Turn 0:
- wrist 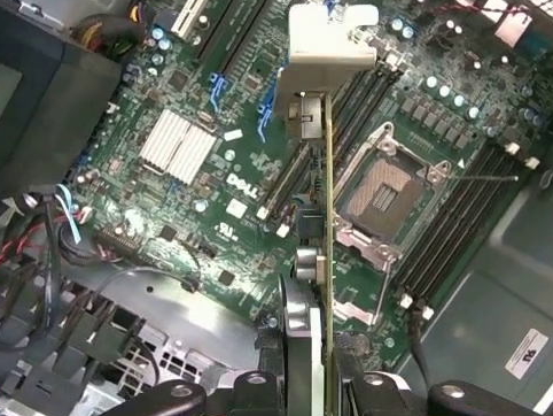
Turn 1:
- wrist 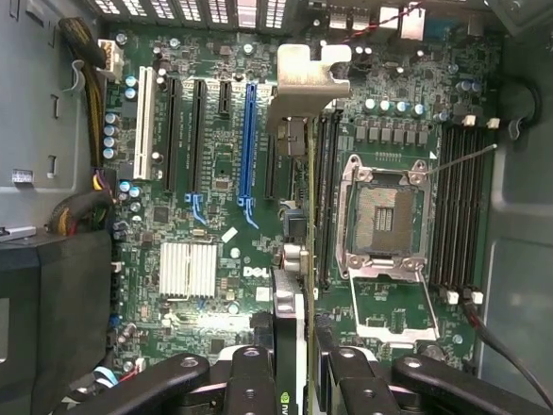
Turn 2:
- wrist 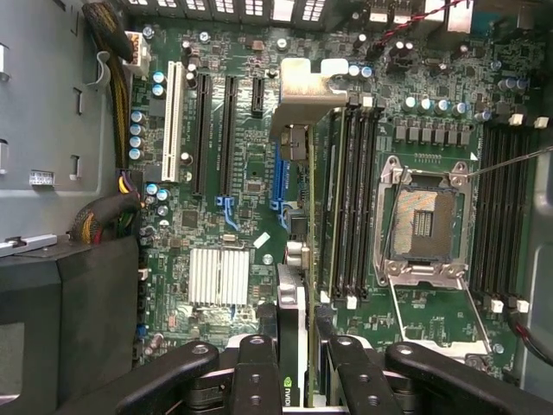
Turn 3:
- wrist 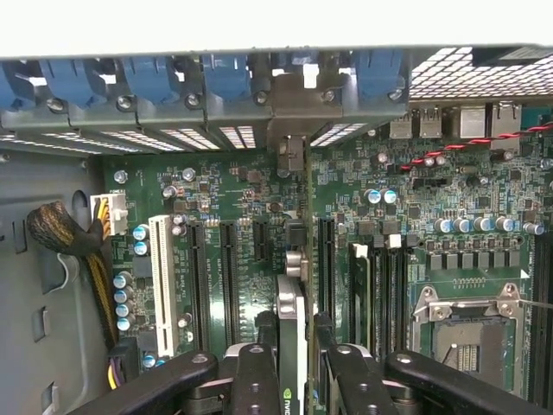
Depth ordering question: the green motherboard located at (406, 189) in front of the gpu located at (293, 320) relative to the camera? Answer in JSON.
{"result": false}
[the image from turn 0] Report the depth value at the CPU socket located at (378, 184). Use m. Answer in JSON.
{"result_m": 0.357}
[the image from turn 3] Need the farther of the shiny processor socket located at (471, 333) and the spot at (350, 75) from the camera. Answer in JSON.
{"result": "shiny processor socket located at (471, 333)"}
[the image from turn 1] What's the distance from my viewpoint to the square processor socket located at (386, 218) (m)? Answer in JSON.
{"result_m": 0.311}
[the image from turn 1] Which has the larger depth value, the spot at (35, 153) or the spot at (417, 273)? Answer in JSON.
{"result": "spot at (417, 273)"}
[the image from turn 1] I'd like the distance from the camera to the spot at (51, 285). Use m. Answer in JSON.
{"result_m": 0.193}
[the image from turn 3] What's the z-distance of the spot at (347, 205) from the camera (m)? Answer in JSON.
{"result_m": 0.217}
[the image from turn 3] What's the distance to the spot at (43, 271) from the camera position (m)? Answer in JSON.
{"result_m": 0.160}
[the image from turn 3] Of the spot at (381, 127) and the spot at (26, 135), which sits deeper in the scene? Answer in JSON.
{"result": "spot at (381, 127)"}
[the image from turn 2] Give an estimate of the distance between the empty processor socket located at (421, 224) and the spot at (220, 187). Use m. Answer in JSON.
{"result_m": 0.160}
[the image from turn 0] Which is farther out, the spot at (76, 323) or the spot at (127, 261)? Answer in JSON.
{"result": "spot at (127, 261)"}
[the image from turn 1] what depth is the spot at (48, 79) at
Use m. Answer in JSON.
{"result_m": 0.226}
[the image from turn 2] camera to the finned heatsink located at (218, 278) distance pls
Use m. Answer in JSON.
{"result_m": 0.259}
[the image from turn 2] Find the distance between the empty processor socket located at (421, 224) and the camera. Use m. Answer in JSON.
{"result_m": 0.270}
